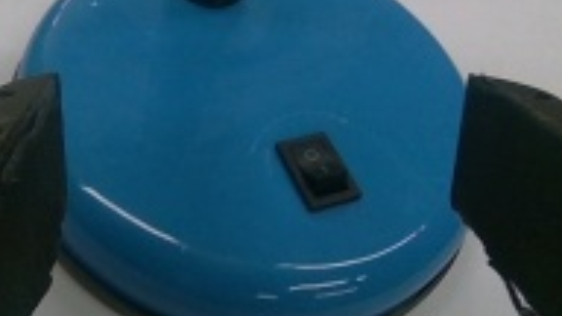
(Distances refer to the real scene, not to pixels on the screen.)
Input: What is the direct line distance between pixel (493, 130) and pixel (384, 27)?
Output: Around 11.4 cm.
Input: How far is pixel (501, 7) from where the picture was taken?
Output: Around 27.4 cm.
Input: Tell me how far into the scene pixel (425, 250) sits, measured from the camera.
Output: Around 17.1 cm.
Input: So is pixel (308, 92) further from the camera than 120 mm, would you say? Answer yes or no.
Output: Yes.
